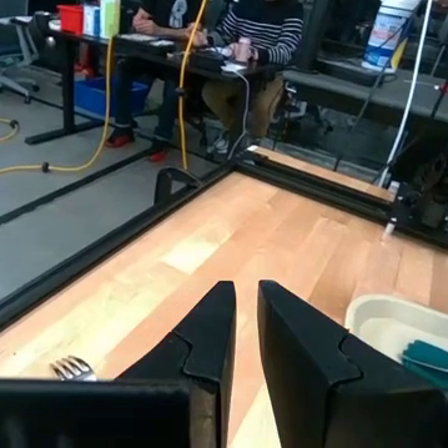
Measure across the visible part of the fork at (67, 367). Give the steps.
True span ≈ 3.8 cm
Endpoints: (50, 367), (91, 369)
Apparent span = √((91 − 50)² + (369 − 367)²) = 41 px
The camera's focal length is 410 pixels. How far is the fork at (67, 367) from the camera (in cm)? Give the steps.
Depth = focal length × true span / apparent span = 410 × 3.8 / 41 = 38.0 cm
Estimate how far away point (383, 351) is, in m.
0.453
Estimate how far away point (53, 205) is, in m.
2.326
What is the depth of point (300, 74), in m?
1.114
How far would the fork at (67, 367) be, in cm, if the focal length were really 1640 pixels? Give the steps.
Depth = focal length × true span / apparent span = 1640 × 3.8 / 41 = 152.0 cm
